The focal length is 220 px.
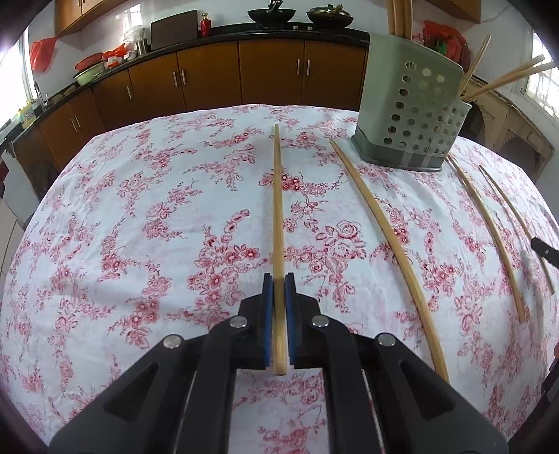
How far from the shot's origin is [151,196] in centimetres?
17.9

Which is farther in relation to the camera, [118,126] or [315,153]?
[118,126]

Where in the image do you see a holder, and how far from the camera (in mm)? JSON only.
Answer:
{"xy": [408, 115], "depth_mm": 162}

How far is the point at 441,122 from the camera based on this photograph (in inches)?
6.26

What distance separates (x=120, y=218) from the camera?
0.161m

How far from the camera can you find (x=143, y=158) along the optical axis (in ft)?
0.728

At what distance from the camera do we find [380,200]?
7.02 inches

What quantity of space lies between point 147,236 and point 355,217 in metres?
0.169

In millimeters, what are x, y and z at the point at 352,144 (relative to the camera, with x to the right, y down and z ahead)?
(89, -102, 237)

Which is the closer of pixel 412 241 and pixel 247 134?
pixel 412 241

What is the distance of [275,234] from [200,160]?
0.423 ft

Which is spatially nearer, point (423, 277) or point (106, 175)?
point (423, 277)

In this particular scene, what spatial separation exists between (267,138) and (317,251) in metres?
0.158

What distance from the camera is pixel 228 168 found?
202mm

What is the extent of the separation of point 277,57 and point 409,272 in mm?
1310

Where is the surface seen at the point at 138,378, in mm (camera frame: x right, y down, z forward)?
(-42, 45, 42)

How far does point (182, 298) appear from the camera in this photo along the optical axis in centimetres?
12.2

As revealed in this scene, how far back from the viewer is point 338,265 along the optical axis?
139mm
